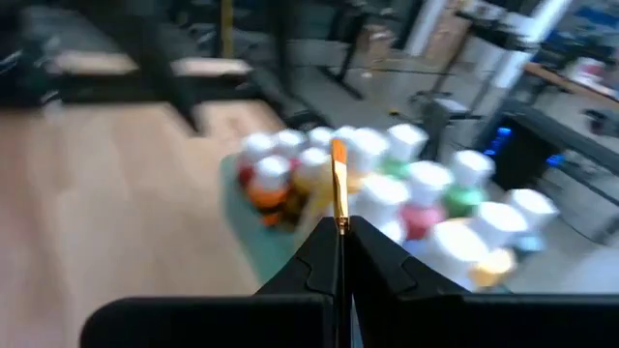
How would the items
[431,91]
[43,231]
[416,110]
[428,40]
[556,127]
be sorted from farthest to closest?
1. [428,40]
2. [431,91]
3. [416,110]
4. [556,127]
5. [43,231]

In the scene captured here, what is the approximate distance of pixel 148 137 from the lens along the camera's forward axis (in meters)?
0.424

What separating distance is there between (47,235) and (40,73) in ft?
0.872

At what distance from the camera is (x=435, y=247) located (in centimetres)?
16.7

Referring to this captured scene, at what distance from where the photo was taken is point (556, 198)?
99.52 inches

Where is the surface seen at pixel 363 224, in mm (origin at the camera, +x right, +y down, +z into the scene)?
(14, 16, 96)

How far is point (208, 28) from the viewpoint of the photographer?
3039 millimetres

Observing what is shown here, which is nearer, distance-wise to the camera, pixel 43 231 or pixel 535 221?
pixel 535 221

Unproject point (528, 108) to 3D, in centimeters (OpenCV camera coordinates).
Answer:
(169.5, -52.1, 248.6)

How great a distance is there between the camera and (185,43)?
2.935 m

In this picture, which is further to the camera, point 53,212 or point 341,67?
point 341,67

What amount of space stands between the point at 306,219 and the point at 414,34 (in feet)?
16.718

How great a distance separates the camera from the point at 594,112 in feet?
9.678

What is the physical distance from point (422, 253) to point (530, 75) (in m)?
3.198

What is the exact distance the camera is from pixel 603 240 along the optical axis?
2253mm

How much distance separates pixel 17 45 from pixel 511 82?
330.5cm

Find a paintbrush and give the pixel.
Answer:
(338, 183)

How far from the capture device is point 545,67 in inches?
99.51
